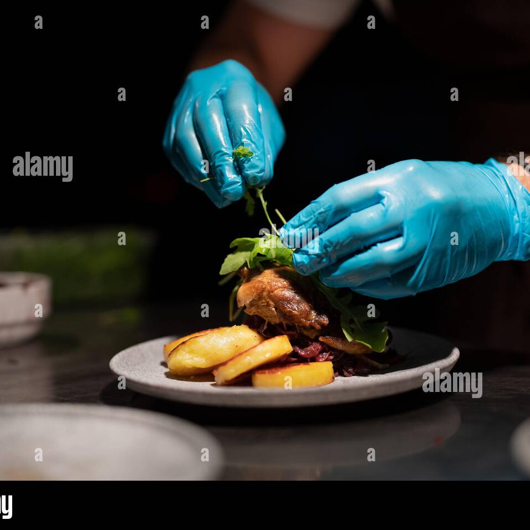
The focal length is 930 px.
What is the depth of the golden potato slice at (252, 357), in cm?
63.8
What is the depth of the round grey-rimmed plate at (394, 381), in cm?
60.9
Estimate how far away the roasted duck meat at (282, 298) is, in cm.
69.3
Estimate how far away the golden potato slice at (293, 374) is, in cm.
63.3
